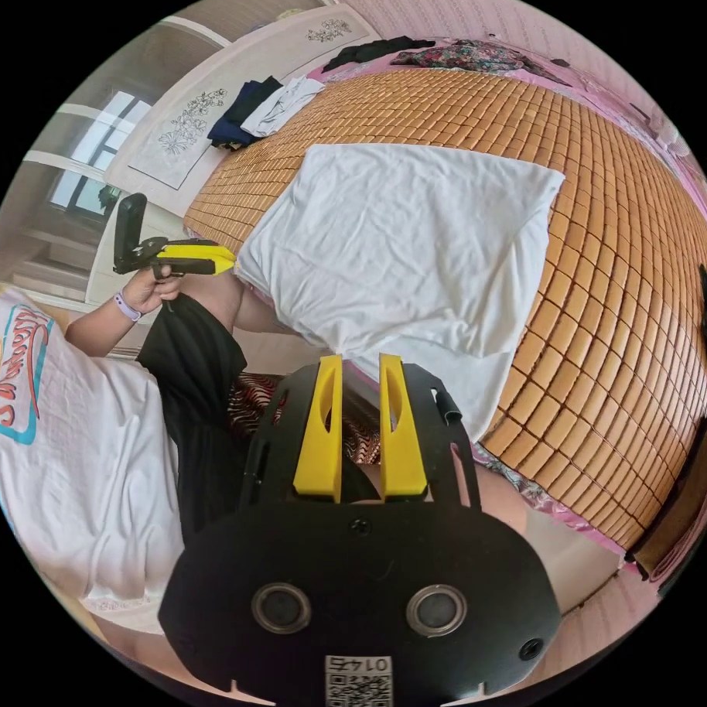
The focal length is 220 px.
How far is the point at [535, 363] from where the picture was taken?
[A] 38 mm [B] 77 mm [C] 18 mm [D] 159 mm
[D] 159 mm

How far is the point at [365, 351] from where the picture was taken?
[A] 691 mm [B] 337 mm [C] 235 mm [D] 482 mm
[C] 235 mm

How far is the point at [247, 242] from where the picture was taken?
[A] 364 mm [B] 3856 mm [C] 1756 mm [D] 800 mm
[A] 364 mm

